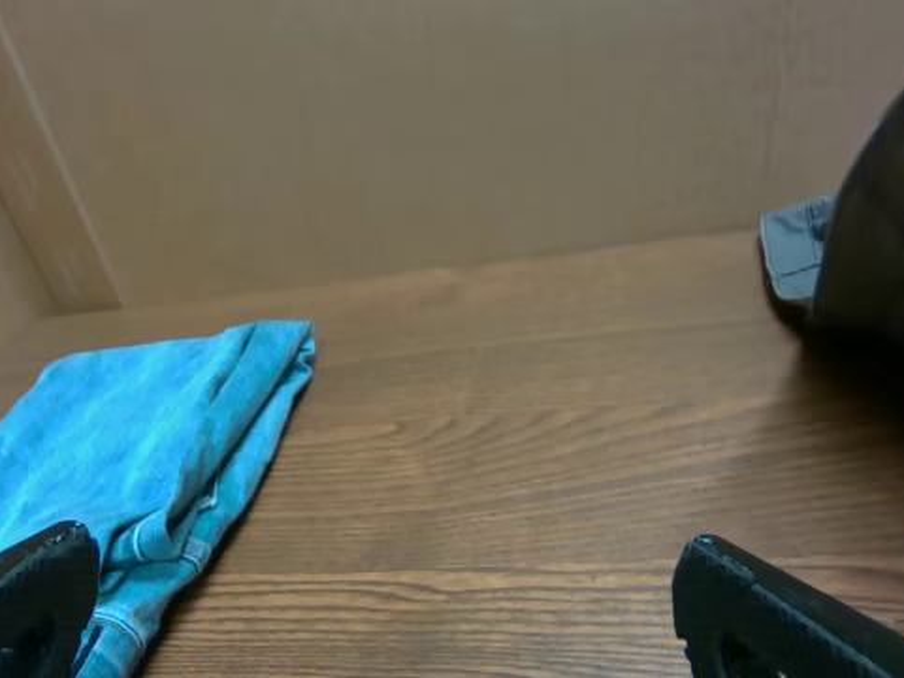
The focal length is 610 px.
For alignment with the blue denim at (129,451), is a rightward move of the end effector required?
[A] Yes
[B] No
[B]

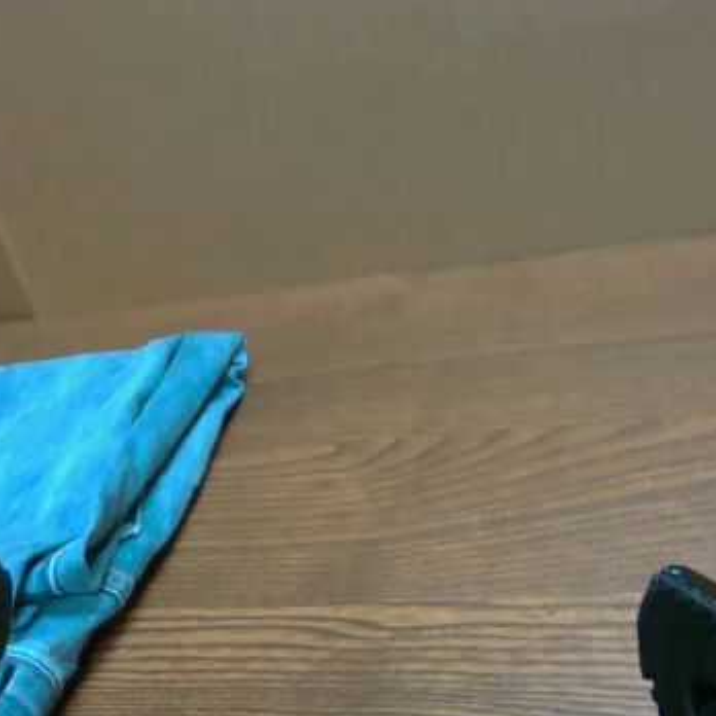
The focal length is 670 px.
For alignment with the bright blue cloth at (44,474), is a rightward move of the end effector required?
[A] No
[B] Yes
[A]

